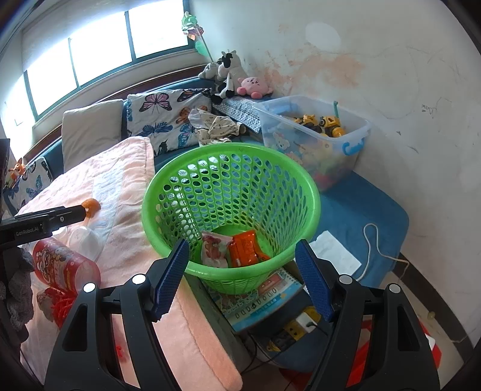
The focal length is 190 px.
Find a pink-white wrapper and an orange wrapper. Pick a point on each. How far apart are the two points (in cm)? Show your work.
Pink-white wrapper: at (213, 251), depth ≈ 41.4 cm
Orange wrapper: at (244, 247), depth ≈ 43.6 cm
Offset across the image ≈ 7.3 cm
Depth offset = 43.6 − 41.4 = 2.2 cm
Distance = √(offset across the image² + depth offset²) = √(7.3² + 2.2²) = 7.6 cm
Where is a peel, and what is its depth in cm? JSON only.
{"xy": [91, 205], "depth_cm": 26.5}
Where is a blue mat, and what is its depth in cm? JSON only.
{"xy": [361, 204], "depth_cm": 58.7}
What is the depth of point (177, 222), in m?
0.338
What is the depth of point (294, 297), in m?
0.365
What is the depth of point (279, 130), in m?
0.680
